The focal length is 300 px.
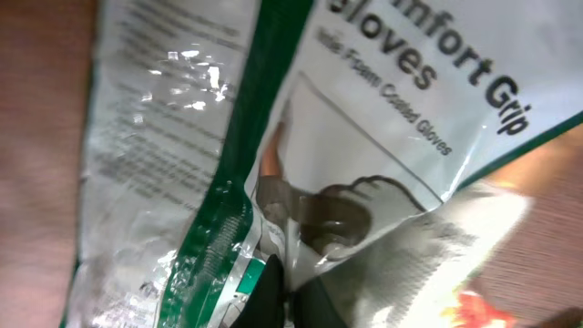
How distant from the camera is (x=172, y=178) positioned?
139 millimetres

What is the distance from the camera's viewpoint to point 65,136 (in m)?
0.12

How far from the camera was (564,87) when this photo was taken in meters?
0.12

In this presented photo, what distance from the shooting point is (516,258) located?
157 millimetres

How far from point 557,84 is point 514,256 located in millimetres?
90

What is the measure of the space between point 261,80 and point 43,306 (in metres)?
0.17

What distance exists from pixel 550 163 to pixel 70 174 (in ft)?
0.71

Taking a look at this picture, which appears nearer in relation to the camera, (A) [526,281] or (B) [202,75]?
(B) [202,75]

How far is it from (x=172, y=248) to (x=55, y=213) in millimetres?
55

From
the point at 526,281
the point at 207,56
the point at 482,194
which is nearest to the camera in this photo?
the point at 207,56

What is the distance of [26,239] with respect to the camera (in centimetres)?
14.2

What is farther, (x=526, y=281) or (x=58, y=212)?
(x=526, y=281)

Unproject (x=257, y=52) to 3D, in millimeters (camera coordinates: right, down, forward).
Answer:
(-14, -45, 118)

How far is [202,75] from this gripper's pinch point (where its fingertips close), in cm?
8.4

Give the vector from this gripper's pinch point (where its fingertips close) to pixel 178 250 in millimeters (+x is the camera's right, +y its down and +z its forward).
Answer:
(-57, 10, 55)

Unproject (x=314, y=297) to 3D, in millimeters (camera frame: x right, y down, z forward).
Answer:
(5, 31, 68)

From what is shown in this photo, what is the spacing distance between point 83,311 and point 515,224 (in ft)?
0.77

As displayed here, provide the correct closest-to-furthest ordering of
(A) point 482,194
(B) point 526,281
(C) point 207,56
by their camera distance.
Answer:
(C) point 207,56 < (A) point 482,194 < (B) point 526,281

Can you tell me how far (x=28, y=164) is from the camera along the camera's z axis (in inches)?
4.98

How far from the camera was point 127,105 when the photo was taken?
0.400 feet

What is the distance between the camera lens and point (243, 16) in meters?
0.11

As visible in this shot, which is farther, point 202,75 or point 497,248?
point 497,248

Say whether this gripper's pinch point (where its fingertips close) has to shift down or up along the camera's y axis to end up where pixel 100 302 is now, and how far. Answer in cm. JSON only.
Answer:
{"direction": "down", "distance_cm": 4.2}

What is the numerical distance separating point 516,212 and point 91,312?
0.23m

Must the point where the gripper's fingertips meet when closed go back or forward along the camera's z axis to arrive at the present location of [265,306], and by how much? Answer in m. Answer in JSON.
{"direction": "back", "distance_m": 0.032}

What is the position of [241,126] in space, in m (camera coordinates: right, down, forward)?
(-0.022, -0.016, 0.127)

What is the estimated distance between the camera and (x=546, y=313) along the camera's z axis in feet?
0.57
